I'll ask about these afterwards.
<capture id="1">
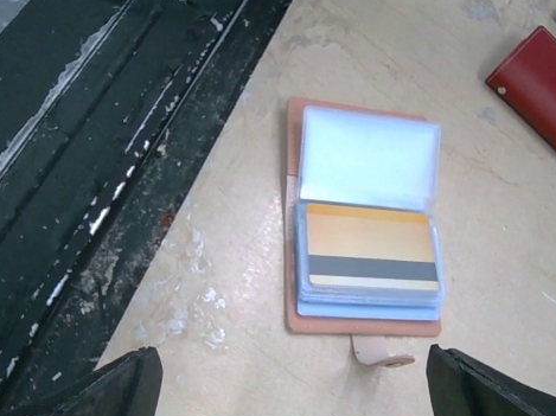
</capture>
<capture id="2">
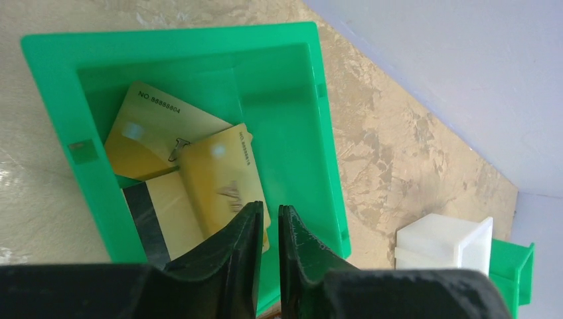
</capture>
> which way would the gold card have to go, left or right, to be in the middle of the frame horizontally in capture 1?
left
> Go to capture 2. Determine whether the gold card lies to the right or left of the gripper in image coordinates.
left
